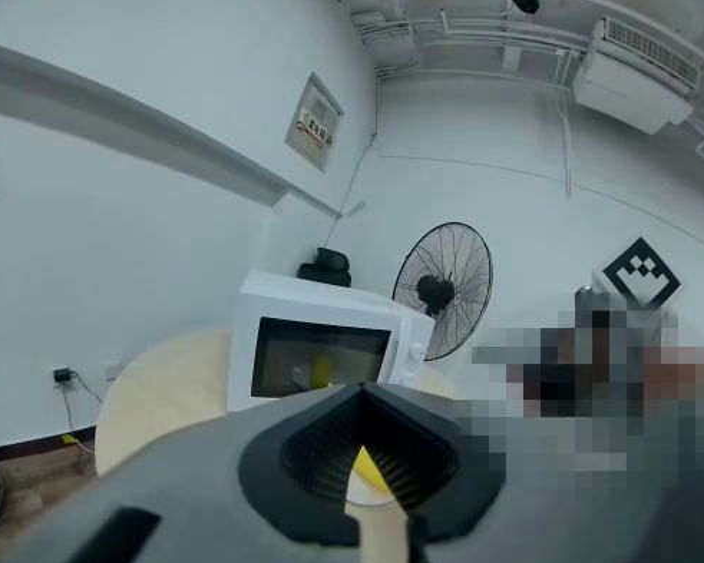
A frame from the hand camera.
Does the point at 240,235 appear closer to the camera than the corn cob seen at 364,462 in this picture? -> No
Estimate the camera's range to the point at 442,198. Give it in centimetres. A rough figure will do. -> The point at 442,198 sits about 157 cm away.
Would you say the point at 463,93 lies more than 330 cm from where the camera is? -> No
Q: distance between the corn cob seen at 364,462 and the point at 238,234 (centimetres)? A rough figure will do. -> Around 126 cm, point to point.
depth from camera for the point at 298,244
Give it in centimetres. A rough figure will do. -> Looks like 154 cm.
